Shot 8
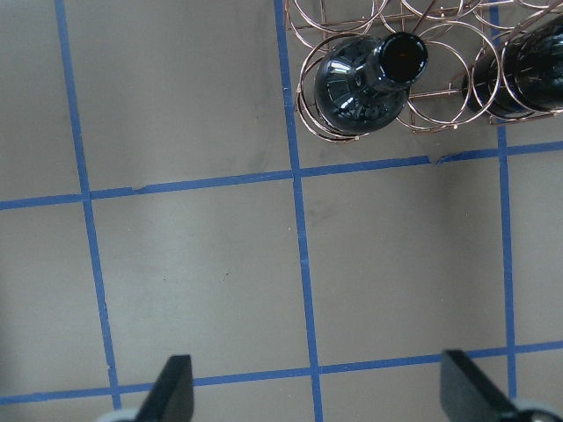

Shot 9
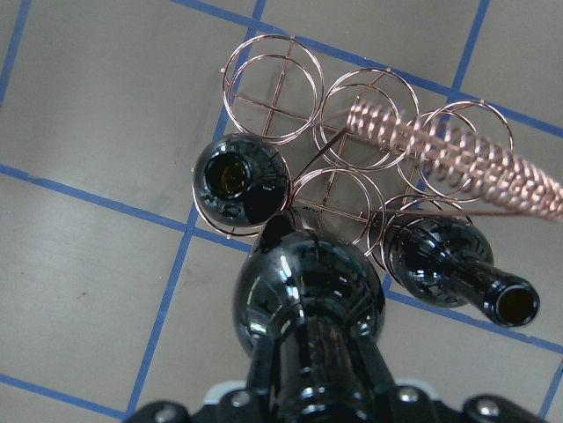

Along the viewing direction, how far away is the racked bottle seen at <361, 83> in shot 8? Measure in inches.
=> The camera is separated from the racked bottle seen at <361, 83> in shot 8 by 10.8 in.
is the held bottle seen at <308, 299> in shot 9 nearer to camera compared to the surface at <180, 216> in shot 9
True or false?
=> true
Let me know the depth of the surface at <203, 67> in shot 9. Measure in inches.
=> The camera sees the surface at <203, 67> in shot 9 at a depth of 17.7 in.
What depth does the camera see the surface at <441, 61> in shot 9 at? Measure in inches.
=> In camera coordinates, the surface at <441, 61> in shot 9 has a depth of 17.8 in.
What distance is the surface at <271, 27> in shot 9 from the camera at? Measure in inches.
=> Relative to the camera, the surface at <271, 27> in shot 9 sits at a depth of 17.5 in.
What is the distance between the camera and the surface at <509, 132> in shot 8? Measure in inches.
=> The surface at <509, 132> in shot 8 has a depth from the camera of 18.1 in.
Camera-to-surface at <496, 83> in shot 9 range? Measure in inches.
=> The depth of the surface at <496, 83> in shot 9 is 17.9 in.
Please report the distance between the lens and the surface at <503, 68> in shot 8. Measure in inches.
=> The surface at <503, 68> in shot 8 appears at a camera distance of 13.8 in.
